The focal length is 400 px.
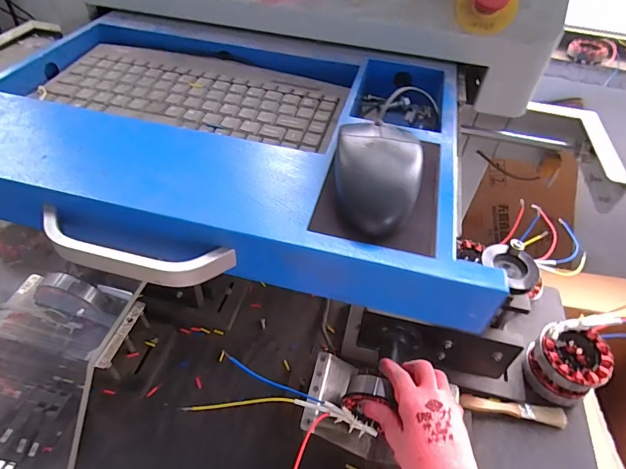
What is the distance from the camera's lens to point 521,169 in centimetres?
53.3

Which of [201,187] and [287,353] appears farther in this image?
[287,353]

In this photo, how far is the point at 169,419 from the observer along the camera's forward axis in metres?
0.523

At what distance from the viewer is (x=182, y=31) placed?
0.460 m

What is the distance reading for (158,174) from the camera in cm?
29.3

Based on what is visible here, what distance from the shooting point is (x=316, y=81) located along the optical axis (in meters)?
0.431

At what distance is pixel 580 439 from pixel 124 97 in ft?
2.226

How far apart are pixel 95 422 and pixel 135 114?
404 mm

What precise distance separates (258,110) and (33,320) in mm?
421

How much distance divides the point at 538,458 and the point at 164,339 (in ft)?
1.731

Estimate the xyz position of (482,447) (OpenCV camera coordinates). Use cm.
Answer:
(21.8, 27.5, 51.6)

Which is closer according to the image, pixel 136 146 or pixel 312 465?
pixel 136 146

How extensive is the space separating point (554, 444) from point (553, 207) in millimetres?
941

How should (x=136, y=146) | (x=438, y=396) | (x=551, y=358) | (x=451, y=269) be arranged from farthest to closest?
(x=551, y=358) → (x=438, y=396) → (x=136, y=146) → (x=451, y=269)

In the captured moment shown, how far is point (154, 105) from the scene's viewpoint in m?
0.381

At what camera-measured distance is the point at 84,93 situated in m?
0.391

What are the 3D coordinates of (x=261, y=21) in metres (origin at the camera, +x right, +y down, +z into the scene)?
(-0.057, -0.236, 0.443)

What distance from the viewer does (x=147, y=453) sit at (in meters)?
0.499

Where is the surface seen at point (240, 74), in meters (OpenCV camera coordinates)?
(-0.077, -0.169, 0.424)

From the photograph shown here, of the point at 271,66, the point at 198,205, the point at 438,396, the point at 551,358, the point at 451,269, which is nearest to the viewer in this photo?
the point at 451,269

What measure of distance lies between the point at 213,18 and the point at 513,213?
3.895 feet

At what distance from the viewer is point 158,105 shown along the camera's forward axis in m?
0.381
